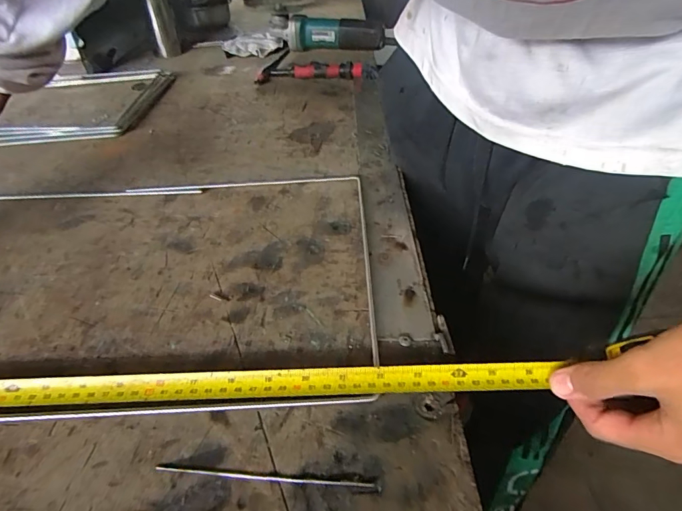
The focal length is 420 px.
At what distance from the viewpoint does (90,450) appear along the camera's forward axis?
10.21 inches

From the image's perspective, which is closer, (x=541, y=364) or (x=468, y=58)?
(x=541, y=364)

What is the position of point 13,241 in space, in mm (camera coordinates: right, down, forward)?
(-339, -14, 432)

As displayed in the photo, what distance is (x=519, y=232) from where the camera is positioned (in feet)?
1.386

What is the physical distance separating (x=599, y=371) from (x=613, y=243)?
169 millimetres

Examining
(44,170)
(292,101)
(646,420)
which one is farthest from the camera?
(292,101)

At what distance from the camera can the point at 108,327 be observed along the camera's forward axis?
0.336 metres

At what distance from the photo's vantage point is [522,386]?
0.282m

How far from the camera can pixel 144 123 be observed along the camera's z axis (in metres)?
0.682

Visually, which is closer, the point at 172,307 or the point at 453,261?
the point at 172,307

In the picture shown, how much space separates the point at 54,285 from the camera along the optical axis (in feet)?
1.244

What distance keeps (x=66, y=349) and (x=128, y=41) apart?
99.3 cm

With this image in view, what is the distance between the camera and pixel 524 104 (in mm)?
363

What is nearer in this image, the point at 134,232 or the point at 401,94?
the point at 134,232

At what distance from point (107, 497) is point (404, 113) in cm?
45.3

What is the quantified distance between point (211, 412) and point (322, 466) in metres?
0.081

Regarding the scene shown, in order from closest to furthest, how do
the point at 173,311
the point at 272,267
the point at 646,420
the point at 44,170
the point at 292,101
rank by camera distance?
the point at 646,420 → the point at 173,311 → the point at 272,267 → the point at 44,170 → the point at 292,101

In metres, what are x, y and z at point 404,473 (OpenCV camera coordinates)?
(0.037, 0.127, 0.243)

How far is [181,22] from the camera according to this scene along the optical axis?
119.5cm

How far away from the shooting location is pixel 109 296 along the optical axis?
14.37 inches

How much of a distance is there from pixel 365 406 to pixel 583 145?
0.904 ft

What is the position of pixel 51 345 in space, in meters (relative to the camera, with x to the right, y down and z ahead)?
(-0.225, 0.070, 0.324)

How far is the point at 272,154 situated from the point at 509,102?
0.317m
